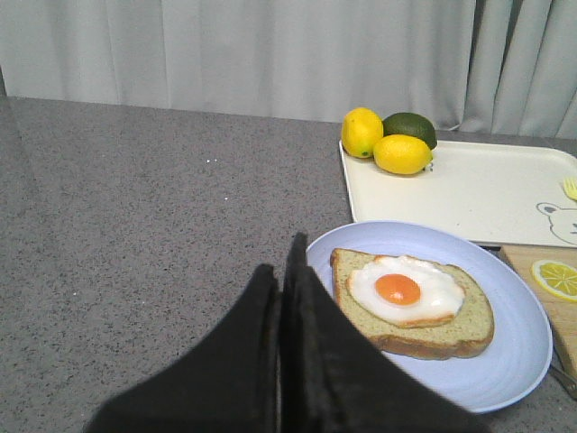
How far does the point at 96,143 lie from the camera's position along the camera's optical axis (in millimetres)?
677

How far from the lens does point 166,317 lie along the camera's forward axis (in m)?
0.404

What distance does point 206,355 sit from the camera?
0.074 meters

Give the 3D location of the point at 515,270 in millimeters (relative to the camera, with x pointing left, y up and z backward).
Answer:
(-236, -77, -466)

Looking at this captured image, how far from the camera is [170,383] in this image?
6.4 centimetres

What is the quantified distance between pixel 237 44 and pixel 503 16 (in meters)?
0.422

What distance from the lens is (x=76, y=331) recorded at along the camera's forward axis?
15.14 inches

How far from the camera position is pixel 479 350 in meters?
0.379

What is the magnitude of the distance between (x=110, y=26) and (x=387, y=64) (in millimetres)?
457

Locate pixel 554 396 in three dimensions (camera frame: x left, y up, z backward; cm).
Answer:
(-21.6, -16.3, -36.3)

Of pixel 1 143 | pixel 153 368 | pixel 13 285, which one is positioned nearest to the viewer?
pixel 153 368

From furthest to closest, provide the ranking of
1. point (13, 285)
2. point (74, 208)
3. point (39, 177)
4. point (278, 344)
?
point (39, 177) → point (74, 208) → point (13, 285) → point (278, 344)

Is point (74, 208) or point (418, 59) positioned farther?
point (418, 59)

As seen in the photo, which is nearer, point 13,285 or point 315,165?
point 13,285

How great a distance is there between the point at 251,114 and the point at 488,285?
50.7 centimetres

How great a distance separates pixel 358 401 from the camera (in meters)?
0.061

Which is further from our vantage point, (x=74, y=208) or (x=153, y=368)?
(x=74, y=208)

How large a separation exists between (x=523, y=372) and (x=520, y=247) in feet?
0.580

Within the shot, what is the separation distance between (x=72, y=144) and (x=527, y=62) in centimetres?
74.0

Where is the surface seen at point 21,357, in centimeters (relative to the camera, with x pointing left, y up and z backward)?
(21.6, -13.0, -35.9)

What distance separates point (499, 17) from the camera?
695mm

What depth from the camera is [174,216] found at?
53.2cm

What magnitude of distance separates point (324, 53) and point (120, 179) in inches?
15.09
